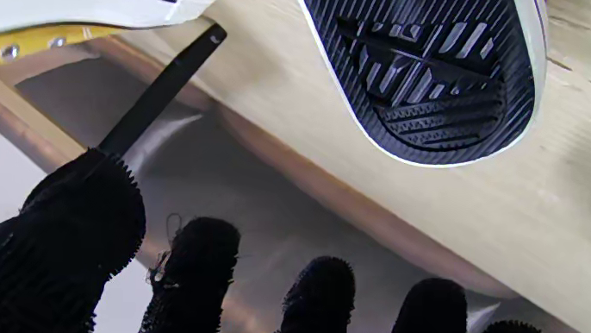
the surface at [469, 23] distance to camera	141 millimeters
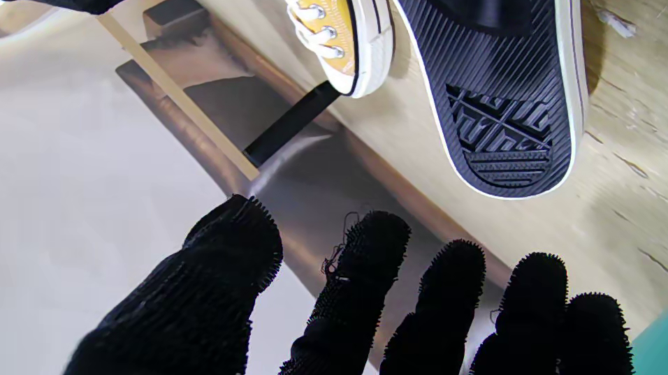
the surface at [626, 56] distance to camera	160 millimeters
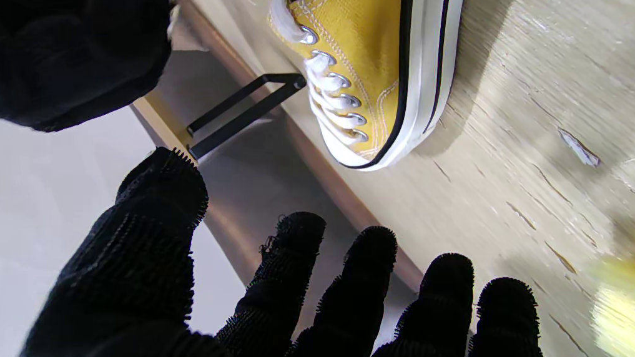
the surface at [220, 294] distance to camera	491 millimeters
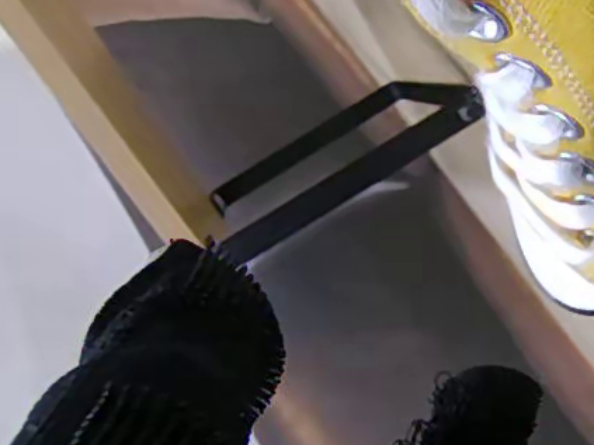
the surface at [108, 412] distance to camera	73 millimeters
